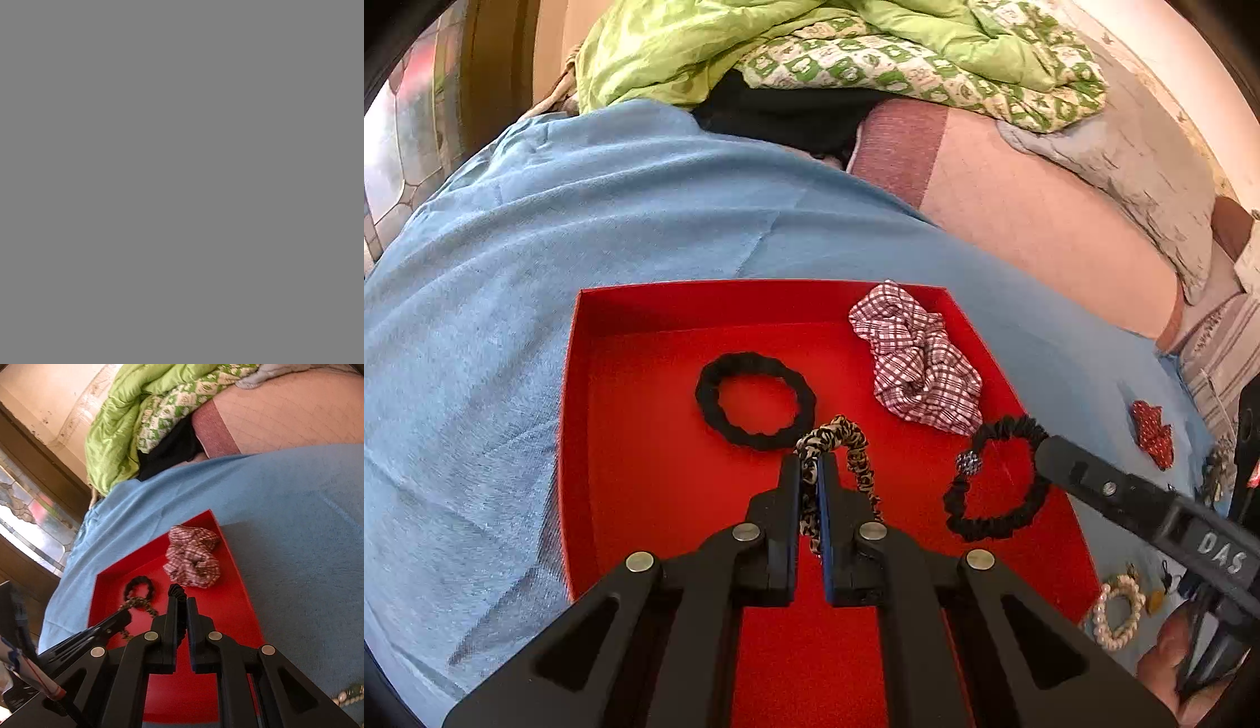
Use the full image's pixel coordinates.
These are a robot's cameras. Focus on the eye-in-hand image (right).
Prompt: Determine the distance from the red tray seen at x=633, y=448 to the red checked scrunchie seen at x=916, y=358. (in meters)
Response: It comes to 0.149 m.

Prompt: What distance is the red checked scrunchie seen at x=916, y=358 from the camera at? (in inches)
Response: Looks like 7.1 in.

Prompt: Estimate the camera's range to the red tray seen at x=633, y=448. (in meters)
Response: It's 0.139 m away.

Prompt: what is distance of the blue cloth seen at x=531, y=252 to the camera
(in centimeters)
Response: Estimated at 17.3 cm.

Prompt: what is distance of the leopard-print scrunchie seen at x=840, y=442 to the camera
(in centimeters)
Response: Roughly 13.5 cm.

